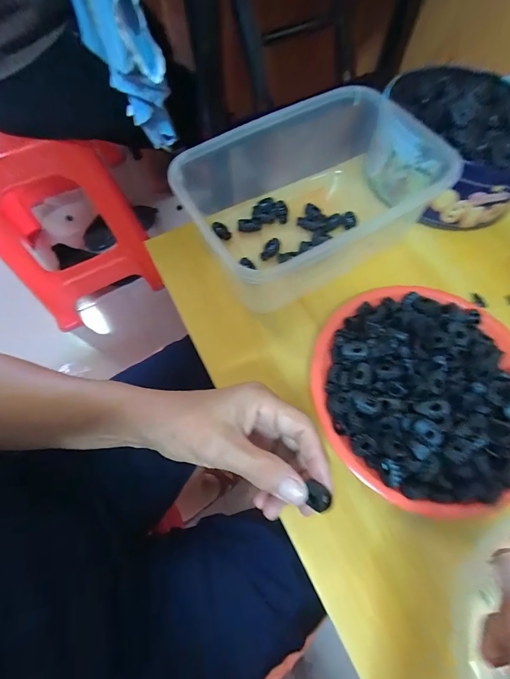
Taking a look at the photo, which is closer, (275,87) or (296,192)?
(296,192)

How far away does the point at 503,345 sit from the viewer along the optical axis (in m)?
0.283

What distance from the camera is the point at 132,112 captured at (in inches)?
18.47

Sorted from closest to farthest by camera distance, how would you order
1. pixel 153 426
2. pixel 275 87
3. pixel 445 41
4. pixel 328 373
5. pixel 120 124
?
1. pixel 153 426
2. pixel 328 373
3. pixel 445 41
4. pixel 275 87
5. pixel 120 124

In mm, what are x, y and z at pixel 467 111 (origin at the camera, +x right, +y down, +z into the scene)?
(227, -244, 337)

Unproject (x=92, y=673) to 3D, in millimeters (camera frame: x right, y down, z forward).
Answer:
(-143, 295, 278)

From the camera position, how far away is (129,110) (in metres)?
0.466

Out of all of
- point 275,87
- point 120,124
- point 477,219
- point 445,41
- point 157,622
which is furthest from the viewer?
point 120,124

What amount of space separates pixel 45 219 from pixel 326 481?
4.141 feet

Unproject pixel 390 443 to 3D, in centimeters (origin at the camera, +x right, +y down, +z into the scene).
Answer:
(10.7, 8.3, 25.1)

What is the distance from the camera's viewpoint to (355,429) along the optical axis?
0.848 feet

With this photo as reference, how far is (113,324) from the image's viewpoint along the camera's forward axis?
37.61 inches

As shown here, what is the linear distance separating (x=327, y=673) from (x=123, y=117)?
4.099 feet

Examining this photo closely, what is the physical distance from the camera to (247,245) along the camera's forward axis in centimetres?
36.4

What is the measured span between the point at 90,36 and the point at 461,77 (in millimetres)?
565

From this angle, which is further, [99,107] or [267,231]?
[99,107]

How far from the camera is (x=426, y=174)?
332mm

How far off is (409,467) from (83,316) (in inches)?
36.88

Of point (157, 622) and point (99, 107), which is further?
point (99, 107)

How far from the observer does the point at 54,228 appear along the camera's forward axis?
109.1 cm

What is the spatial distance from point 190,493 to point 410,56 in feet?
2.902

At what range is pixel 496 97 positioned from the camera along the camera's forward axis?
1.159 feet

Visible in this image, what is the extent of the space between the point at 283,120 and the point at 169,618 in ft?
1.722
